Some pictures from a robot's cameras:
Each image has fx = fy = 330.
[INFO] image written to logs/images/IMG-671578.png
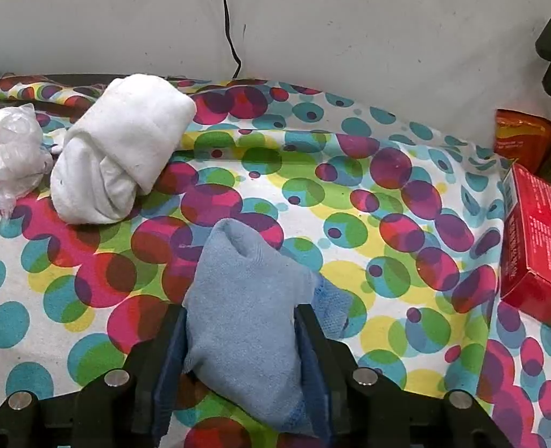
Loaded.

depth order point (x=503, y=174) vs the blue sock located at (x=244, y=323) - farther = point (x=503, y=174)
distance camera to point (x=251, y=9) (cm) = 22.9
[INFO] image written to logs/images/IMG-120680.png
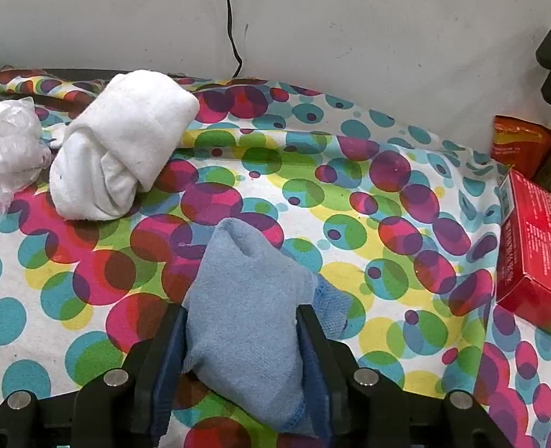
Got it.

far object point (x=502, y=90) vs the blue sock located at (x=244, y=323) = point (x=502, y=90)
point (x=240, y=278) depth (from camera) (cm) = 11.0
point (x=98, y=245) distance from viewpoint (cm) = 14.5
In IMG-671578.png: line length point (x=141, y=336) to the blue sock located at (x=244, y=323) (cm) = 5.1
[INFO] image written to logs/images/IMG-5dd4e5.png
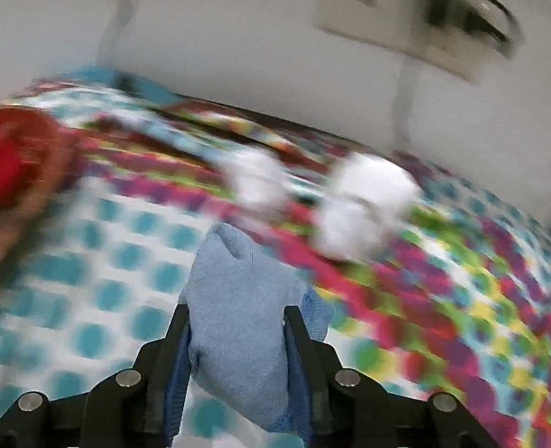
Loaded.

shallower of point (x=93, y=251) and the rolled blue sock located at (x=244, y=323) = rolled blue sock located at (x=244, y=323)
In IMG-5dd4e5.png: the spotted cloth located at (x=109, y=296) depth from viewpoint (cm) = 19.4
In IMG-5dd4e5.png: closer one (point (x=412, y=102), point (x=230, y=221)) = point (x=230, y=221)
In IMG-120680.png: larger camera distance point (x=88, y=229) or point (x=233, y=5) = point (x=233, y=5)
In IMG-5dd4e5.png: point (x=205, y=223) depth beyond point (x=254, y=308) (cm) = 13.9
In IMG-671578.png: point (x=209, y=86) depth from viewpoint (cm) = 26.5
